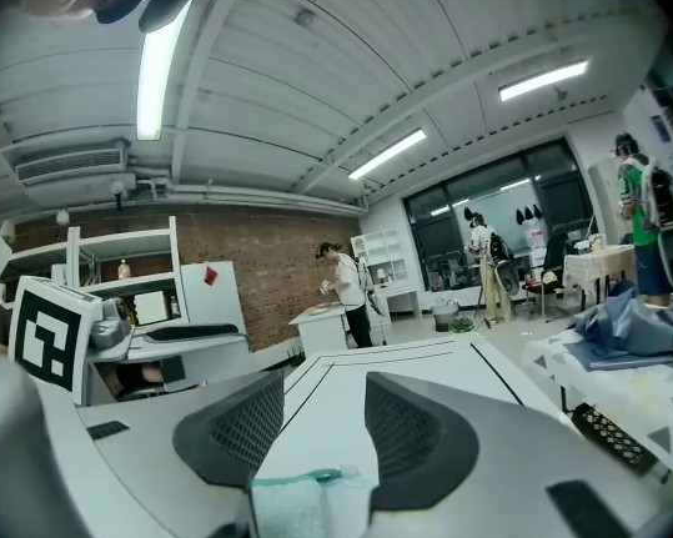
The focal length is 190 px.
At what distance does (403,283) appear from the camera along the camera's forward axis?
3.657 meters

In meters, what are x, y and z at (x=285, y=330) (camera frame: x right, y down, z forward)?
(-0.773, 0.928, 2.704)

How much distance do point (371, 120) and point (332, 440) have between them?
2.795 metres

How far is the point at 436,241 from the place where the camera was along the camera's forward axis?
3.689m

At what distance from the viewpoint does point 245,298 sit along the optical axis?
7.819 ft

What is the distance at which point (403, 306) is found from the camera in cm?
387.0

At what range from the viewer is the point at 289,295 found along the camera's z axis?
2879 mm

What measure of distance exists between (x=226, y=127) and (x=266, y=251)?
5.685ft

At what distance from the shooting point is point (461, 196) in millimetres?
3286

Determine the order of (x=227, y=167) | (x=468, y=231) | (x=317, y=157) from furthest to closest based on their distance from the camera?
(x=468, y=231), (x=317, y=157), (x=227, y=167)

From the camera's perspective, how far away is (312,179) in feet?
9.359

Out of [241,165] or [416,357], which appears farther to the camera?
[241,165]

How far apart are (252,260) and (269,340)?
1183mm

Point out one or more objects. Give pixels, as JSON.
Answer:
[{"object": "pouch", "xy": [294, 523]}]

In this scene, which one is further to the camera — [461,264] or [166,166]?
[461,264]

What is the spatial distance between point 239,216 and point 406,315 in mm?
3651

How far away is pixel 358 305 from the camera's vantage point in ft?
7.345

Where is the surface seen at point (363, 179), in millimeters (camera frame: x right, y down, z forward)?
(550, -1767, 3539)
